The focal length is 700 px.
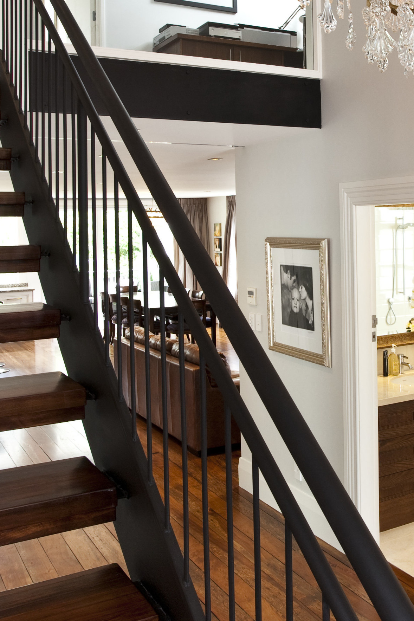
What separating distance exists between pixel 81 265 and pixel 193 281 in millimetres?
12593

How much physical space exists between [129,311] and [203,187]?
7.93 metres

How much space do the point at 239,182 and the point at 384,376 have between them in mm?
1833

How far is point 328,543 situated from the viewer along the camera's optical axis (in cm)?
445

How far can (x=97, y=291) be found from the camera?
6.30 feet

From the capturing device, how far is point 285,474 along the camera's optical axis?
5269 millimetres

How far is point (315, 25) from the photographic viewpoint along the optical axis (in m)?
4.16

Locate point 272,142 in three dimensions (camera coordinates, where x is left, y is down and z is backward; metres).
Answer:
(-0.46, -1.18, -4.82)

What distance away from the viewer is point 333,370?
14.3 ft

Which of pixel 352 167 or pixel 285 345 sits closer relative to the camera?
pixel 352 167

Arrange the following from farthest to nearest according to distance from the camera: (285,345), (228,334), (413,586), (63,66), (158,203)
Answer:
1. (285,345)
2. (413,586)
3. (63,66)
4. (158,203)
5. (228,334)

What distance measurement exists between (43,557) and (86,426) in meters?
2.74

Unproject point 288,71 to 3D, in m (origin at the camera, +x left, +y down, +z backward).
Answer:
(-0.49, -1.45, -4.10)

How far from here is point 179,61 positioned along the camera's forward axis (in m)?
3.72

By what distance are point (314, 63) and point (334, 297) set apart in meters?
1.46

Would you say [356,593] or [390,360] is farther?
[390,360]

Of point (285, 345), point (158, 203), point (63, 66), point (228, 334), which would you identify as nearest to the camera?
point (228, 334)

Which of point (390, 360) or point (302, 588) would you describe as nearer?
point (302, 588)

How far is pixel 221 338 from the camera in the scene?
8694mm

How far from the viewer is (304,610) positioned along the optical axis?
379cm

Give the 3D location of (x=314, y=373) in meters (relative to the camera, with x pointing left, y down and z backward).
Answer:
(-0.71, 0.40, -4.59)

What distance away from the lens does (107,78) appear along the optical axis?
182cm

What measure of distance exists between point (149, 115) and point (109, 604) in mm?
2617
